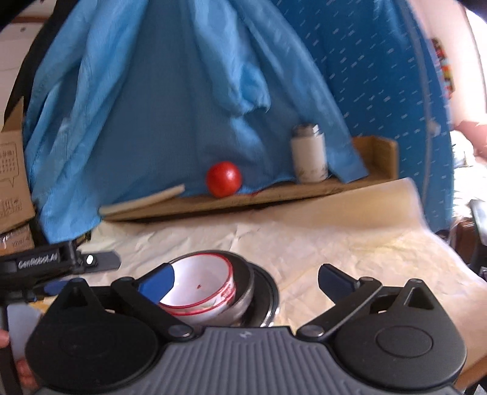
Q: After swapping the positions of the white cylindrical tumbler and the smooth red ball in an editor, which side of the smooth red ball is the white cylindrical tumbler on, left or right?
1. right
2. left
A: 2.
Q: Would a block dropped immediately to the image-left of the white cylindrical tumbler crowd the space between the white cylindrical tumbler and the smooth red ball?
1. no
2. yes
A: 2.
